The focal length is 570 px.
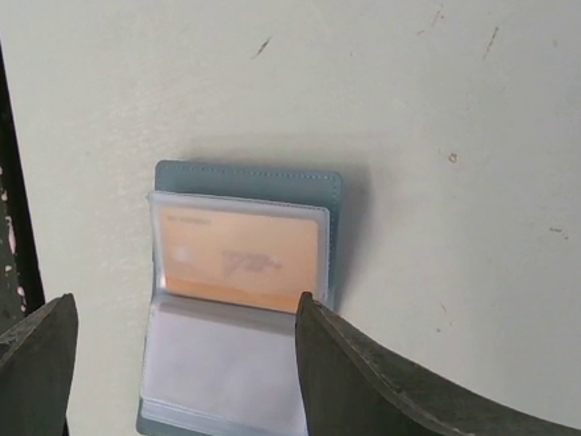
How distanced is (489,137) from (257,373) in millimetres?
164

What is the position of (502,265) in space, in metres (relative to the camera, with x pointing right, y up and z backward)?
(0.099, -0.023, -0.293)

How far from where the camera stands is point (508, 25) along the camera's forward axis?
29.9cm

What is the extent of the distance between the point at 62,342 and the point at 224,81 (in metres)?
0.228

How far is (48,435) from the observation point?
0.109 m

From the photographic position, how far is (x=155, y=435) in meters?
0.312

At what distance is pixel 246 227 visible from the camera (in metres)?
0.289

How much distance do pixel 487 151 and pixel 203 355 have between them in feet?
0.580

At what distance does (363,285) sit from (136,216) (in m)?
0.135

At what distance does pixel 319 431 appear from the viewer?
0.122 m

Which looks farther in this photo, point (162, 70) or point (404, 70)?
point (162, 70)

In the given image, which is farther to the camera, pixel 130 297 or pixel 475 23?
pixel 130 297

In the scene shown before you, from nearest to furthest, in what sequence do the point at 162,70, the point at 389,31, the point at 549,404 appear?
the point at 549,404 < the point at 389,31 < the point at 162,70

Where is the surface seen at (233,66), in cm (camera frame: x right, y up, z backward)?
(-3.3, 8.5, -32.4)

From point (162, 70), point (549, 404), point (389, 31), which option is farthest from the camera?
point (162, 70)

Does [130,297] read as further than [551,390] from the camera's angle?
Yes

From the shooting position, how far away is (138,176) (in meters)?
0.332

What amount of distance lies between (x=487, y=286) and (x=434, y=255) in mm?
28

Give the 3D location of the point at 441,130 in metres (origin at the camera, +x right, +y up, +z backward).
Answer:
(0.073, 0.043, -0.302)

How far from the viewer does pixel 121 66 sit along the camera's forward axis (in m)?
0.338

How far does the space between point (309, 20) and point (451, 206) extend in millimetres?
123

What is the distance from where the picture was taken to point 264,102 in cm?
31.9

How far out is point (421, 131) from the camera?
0.996 feet
